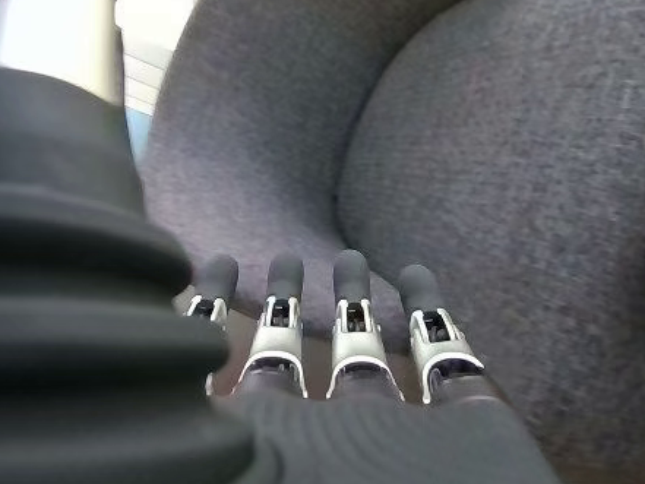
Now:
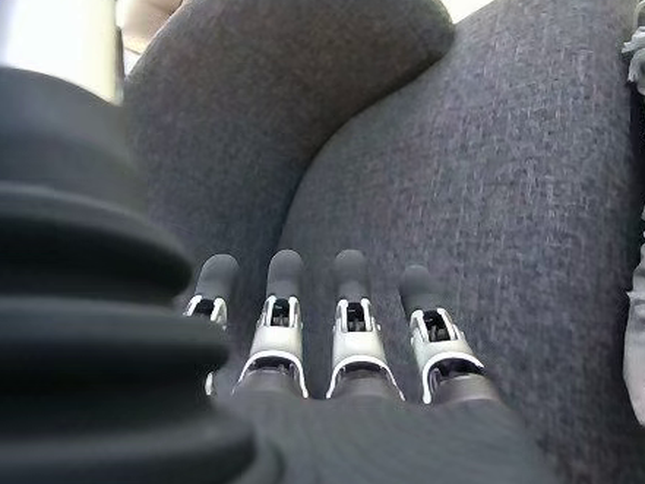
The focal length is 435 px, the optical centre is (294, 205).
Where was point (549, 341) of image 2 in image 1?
[589, 229]
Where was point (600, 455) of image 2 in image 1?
[616, 329]
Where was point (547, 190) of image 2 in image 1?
[623, 94]
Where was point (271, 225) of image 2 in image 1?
[345, 121]
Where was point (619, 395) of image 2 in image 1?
out of view
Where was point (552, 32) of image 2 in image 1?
out of view
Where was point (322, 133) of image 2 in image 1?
[407, 30]
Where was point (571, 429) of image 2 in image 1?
[594, 304]
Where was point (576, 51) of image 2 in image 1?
out of view
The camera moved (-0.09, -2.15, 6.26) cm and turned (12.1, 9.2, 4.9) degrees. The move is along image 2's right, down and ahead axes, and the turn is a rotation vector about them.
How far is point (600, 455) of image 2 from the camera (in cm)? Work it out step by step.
Match in image 1: (616, 329)
Lens distortion: small
Corrected for the turn = (616, 329) rotated by (-12.1, -9.2, -4.9) degrees = (550, 392)
Shift in y = 392 − 455 = -63 px
Pixels from centre = 392 − 205 = 187 px
Depth = (focal length × move down − pixels from centre × move ahead) ÷ shift = (435 × (-2.15) − 187 × 6.26) ÷ (-63) = (-935.25 − 1170.62) ÷ (-63) = -2105.87 ÷ (-63) = 33.4 cm
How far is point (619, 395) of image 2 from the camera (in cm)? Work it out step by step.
Match in image 1: out of view, so can't triangulate
Depth ≈ 33.4 cm
